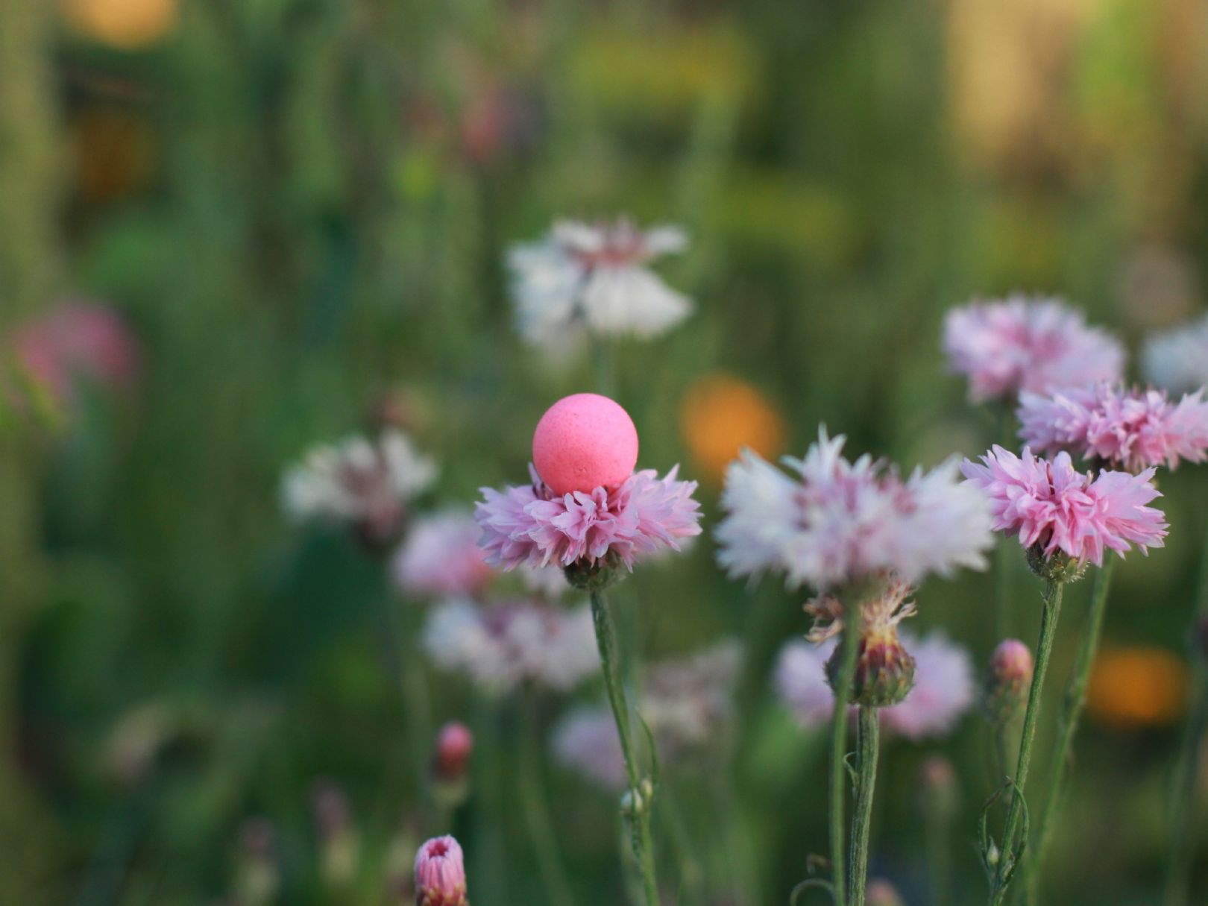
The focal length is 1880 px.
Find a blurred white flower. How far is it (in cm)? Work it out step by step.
Location: (594, 282)
Edge pixels: (512, 290), (686, 297)
Size in pixels = √((686 − 512)² + (297 − 290)²) = 174 px
Actual size ≈ 4.1 cm
Distance = focal length × actual size ÷ size in pixels = 1880 × 4.1 ÷ 174 = 44.3 cm
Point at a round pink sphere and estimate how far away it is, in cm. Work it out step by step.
Location: (584, 444)
Edge pixels: (533, 458), (637, 429)
Size in pixels = √((637 − 533)² + (458 − 429)²) = 108 px
Actual size ≈ 1.8 cm
Distance = focal length × actual size ÷ size in pixels = 1880 × 1.8 ÷ 108 = 31.3 cm
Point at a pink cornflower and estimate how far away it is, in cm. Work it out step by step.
Location: (847, 520)
Edge pixels: (726, 514), (989, 524)
Size in pixels = √((989 − 726)² + (524 − 514)²) = 263 px
Actual size ≈ 4.0 cm
Distance = focal length × actual size ÷ size in pixels = 1880 × 4.0 ÷ 263 = 28.6 cm
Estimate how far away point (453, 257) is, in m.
0.61
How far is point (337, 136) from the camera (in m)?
0.64
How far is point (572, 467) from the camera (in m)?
0.31
